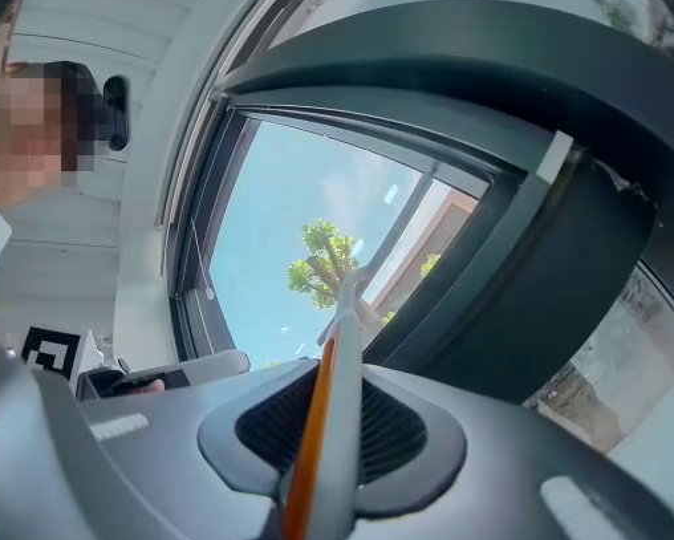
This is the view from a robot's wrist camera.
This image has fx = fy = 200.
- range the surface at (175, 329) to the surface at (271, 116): 82.2 centimeters
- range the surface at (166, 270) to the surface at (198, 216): 50.3 centimeters
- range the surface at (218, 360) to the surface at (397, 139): 25.9 centimeters
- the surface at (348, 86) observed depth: 15.7 centimeters
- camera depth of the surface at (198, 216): 60.8 centimeters
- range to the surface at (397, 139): 15.9 centimeters
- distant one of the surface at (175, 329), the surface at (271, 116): the surface at (175, 329)
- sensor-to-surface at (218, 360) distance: 15.9 centimeters
